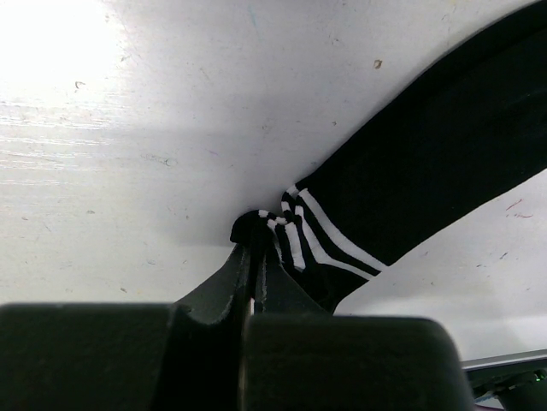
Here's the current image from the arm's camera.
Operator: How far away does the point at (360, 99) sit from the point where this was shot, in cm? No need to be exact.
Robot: 11 cm.
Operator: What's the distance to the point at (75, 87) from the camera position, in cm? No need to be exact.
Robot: 9 cm.
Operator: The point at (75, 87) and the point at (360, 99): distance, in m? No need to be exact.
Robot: 0.09 m.
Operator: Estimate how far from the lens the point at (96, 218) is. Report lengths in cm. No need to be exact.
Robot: 13 cm.
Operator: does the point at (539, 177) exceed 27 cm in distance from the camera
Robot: No.
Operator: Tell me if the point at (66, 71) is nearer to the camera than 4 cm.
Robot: No.
